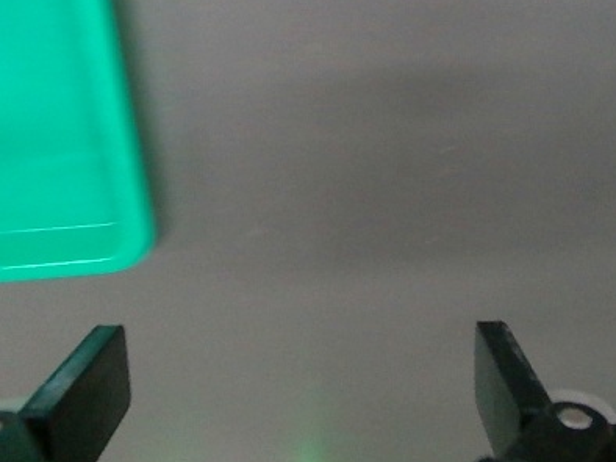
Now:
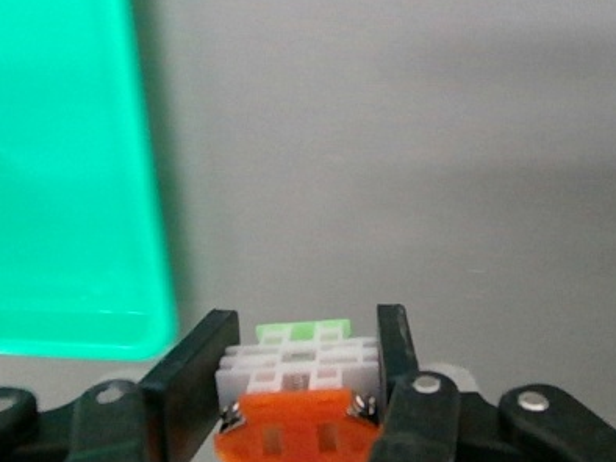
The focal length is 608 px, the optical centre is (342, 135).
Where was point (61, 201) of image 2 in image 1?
[4, 114]
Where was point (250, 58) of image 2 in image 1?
out of view
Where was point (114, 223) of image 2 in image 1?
[70, 133]
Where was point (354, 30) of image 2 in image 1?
out of view
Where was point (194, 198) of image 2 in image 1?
[162, 100]
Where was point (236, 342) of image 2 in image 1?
on the gripper
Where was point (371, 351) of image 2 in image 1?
moved
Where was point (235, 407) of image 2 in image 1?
moved
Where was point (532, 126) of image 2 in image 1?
[505, 10]
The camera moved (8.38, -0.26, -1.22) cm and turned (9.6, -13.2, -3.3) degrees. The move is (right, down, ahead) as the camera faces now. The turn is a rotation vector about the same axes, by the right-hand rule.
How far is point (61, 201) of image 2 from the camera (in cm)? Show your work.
In image 1: (4, 114)
Lens distortion: small
With the camera's turn undone = (4, 114) rotated by (-9.6, 13.2, 3.3) degrees = (167, 200)
Shift in x = 167 − 61 = 106 px
Pixels from centre = 167 − 342 = -175 px
Depth = (focal length × move right − pixels from centre × move ahead) / shift = (608 × 8.38 − (-175) × (-1.22)) / 106 = (5095.04 − 213.5) / 106 = 4881.54 / 106 = 46.1 cm
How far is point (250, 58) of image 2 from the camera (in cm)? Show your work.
In image 1: out of view, so can't triangulate
Estimated depth ≈ 41.4 cm
